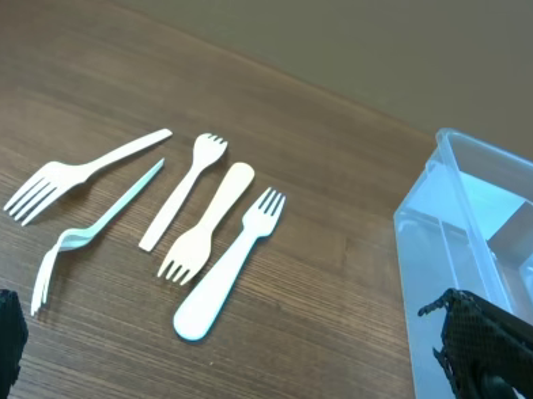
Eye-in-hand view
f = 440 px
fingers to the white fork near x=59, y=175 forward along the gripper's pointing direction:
20.6 cm.
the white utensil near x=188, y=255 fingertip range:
21.9 cm.
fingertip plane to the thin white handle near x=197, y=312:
13.5 cm.
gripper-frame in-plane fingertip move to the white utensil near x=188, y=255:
Left by 3.3 cm, down by 12.7 cm.
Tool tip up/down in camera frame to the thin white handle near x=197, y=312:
Down.
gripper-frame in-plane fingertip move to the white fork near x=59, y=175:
Left by 12.6 cm, down by 7.9 cm.
